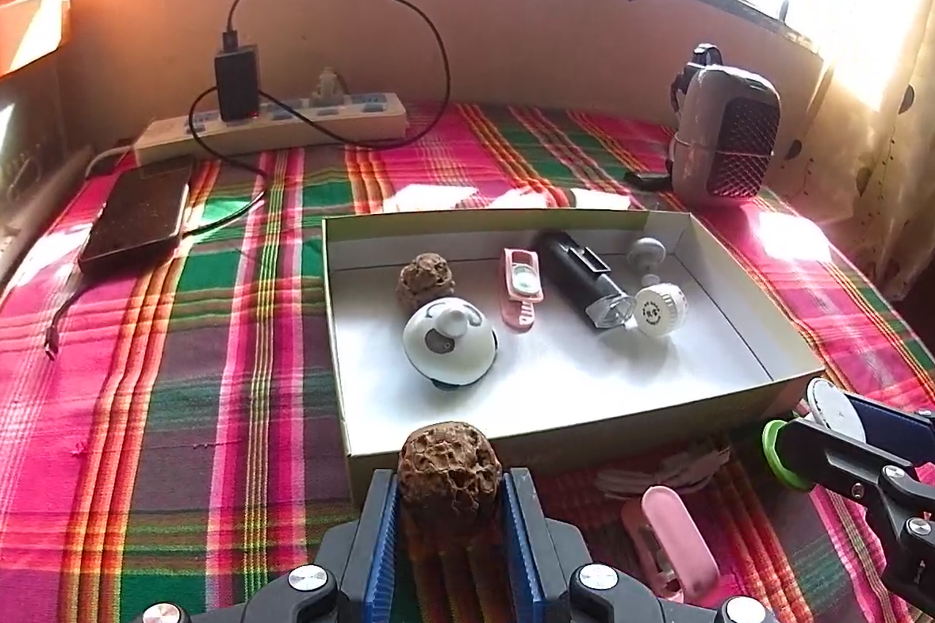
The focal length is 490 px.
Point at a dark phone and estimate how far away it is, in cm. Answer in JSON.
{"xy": [138, 227], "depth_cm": 26.9}
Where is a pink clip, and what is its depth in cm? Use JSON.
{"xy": [680, 570], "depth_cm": 14.3}
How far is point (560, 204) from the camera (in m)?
0.345
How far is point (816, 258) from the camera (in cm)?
36.5
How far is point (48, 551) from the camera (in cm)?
13.7
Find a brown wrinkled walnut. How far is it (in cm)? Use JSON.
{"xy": [450, 470], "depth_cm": 10.9}
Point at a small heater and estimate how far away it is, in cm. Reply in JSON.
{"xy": [728, 108], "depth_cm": 31.1}
